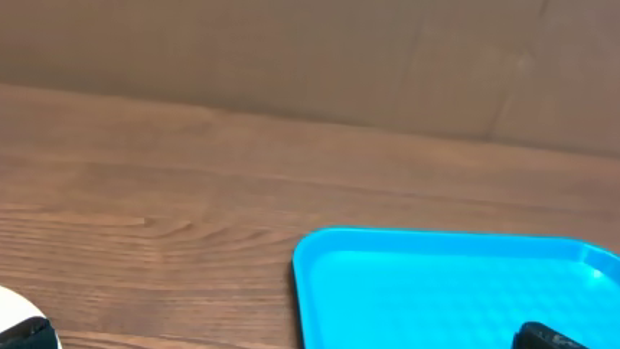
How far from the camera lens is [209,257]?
14.10 inches

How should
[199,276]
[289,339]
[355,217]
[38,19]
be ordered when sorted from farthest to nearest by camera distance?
[38,19]
[355,217]
[199,276]
[289,339]

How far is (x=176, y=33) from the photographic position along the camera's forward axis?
56.4cm

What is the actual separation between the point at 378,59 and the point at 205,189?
0.941ft

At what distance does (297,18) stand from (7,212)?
0.37 metres

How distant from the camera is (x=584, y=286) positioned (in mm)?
402

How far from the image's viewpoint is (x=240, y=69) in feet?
1.94

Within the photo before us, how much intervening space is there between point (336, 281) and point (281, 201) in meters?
0.11

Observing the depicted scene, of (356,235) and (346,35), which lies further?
(346,35)

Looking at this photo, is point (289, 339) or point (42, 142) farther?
point (42, 142)

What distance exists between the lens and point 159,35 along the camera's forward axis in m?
0.56

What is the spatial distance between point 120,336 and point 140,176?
193mm

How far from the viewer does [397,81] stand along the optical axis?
24.01 inches

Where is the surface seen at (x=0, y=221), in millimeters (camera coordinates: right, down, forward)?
(-242, 37, 350)

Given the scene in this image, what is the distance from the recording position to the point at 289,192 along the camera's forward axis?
46.1 cm

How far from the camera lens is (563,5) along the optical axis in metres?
0.57

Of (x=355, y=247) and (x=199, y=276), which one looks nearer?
(x=199, y=276)

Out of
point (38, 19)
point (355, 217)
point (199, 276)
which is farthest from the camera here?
point (38, 19)

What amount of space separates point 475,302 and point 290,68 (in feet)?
1.18

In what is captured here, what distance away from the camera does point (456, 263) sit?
401mm

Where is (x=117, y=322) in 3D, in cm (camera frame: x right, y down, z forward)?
(-12.2, 9.4, 28.9)

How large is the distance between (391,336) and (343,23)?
38.2 centimetres

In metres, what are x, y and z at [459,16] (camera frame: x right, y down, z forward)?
(0.177, -0.189, 0.569)
